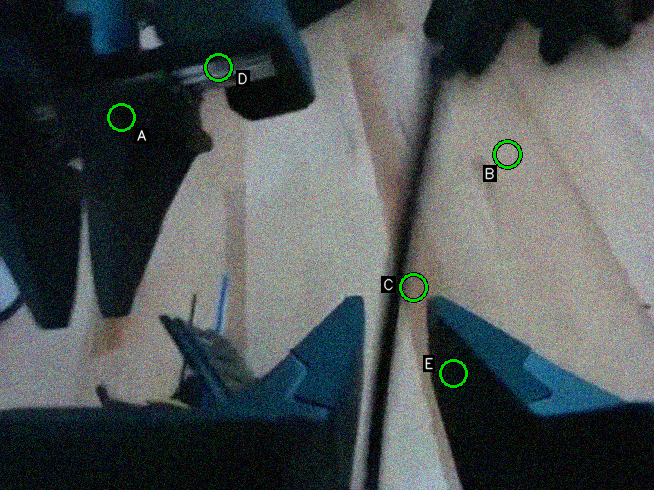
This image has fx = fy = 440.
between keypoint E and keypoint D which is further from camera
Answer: keypoint D
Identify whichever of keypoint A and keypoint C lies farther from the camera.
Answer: keypoint C
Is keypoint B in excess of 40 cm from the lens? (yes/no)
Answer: no
